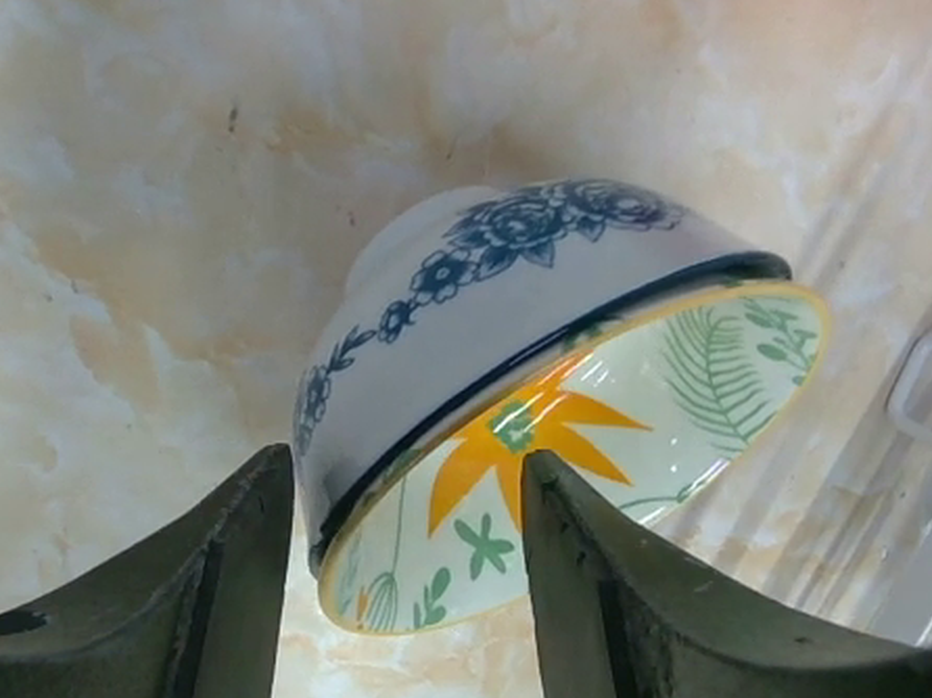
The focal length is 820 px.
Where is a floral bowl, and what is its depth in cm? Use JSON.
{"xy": [586, 322], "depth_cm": 12.5}
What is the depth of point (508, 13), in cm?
20.9
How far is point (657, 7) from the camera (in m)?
0.220
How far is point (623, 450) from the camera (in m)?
0.210
